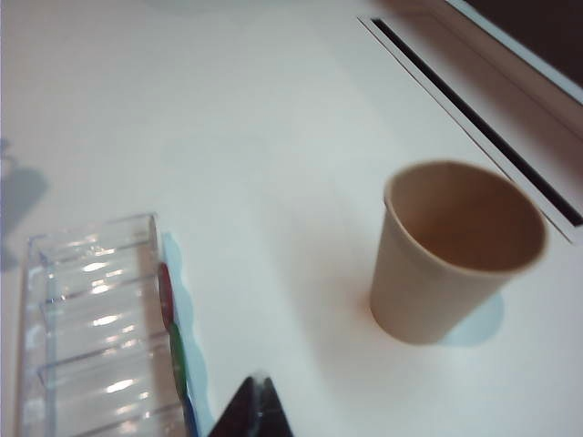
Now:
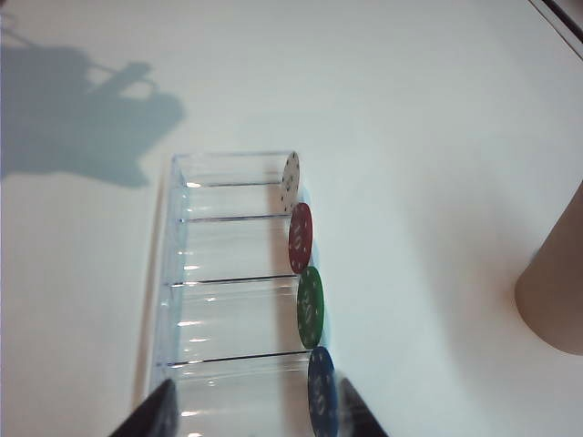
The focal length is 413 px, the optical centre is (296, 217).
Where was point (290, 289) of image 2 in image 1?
[164, 347]
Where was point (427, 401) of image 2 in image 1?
[299, 419]
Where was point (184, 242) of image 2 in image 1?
[53, 323]
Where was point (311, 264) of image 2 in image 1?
[174, 322]
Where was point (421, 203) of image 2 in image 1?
[283, 236]
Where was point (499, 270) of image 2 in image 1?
[354, 284]
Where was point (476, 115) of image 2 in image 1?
[327, 145]
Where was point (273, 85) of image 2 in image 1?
[136, 145]
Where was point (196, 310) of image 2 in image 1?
[72, 388]
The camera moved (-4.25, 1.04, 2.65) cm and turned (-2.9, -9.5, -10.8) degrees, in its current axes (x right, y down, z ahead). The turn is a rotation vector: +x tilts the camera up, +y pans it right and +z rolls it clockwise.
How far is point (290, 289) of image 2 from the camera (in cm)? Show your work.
Match in image 1: (164, 347)
Lens distortion: small
With the camera's turn undone = (164, 347) rotated by (2.9, 9.5, 10.8) degrees = (219, 300)
Disparity in x = 219 - 290 = -71 px
Pixels from centre = 219 - 296 = -77 px
Depth = (focal length · move right - pixels from centre · move ahead) / disparity = (413 · (-4.25) - (-77) · 2.65) / (-71) = (-1755.25 - (-204.05)) / (-71) = -1551.2 / (-71) = 21.8 cm
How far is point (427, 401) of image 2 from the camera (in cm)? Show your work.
Match in image 1: (299, 419)
Lens distortion: small
With the camera's turn undone = (299, 419) rotated by (2.9, 9.5, 10.8) degrees = (331, 399)
Disparity in x = 331 - 427 = -96 px
Pixels from centre = 331 - 296 = 35 px
Depth = (focal length · move right - pixels from centre · move ahead) / disparity = (413 · (-4.25) - 35 · 2.65) / (-96) = (-1755.25 - 92.75) / (-96) = -1848 / (-96) = 19.2 cm
